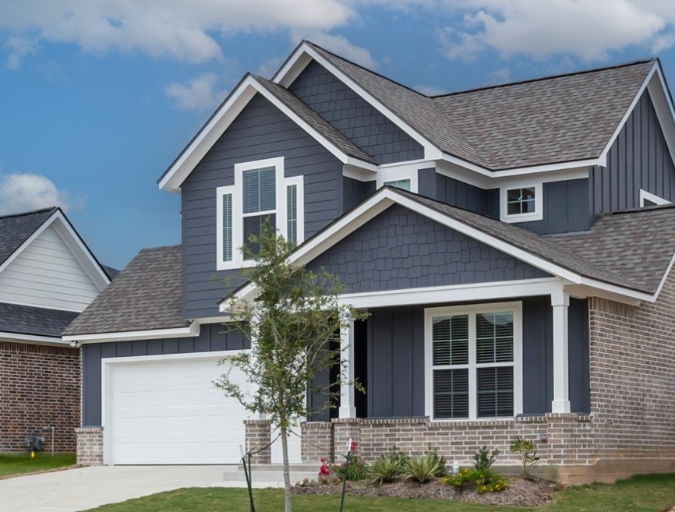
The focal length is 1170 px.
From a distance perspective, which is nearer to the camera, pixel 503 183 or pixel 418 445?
pixel 418 445

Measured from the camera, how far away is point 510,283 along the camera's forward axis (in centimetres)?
1968

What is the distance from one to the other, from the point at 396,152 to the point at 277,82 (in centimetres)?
366

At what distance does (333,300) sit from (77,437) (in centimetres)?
1121

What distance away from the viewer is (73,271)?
34.3m

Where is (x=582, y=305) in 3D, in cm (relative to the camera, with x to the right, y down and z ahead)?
(418, 84, 1996)

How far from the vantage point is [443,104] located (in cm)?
2925

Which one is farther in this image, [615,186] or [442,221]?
[615,186]

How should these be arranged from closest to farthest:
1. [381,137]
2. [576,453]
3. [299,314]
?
[299,314], [576,453], [381,137]

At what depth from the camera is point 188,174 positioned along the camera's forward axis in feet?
84.6

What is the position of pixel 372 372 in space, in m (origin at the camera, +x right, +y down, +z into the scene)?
(0.65, 2.18, 22.01)

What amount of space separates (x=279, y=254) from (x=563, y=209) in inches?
367

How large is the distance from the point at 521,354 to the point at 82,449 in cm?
1166

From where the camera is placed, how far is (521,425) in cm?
1952

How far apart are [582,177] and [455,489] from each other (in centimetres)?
828

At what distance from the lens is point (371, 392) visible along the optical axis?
867 inches

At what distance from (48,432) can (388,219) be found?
14639mm

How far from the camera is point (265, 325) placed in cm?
1601

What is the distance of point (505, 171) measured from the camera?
2431 cm

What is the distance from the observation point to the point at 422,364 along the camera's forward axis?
70.2 ft

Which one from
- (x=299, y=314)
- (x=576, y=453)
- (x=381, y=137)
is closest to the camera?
(x=299, y=314)

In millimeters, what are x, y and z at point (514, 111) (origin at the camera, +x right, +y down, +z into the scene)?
(4139, -3380, 27445)

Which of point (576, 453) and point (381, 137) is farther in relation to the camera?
point (381, 137)
